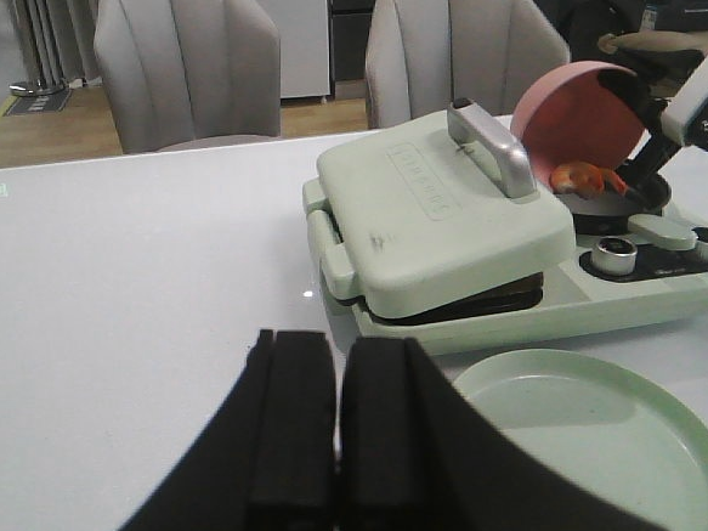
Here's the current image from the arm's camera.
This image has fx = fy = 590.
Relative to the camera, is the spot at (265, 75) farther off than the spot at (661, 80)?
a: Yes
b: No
a: Yes
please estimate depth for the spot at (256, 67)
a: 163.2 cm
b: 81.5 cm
a: 163.2 cm
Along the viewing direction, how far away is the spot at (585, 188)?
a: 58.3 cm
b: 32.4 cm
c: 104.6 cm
a: 58.3 cm
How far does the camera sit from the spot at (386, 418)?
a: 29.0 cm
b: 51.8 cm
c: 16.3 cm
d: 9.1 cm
d: 9.1 cm
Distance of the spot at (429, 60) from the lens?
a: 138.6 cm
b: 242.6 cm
a: 138.6 cm
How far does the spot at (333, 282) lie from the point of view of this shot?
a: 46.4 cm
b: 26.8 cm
a: 46.4 cm
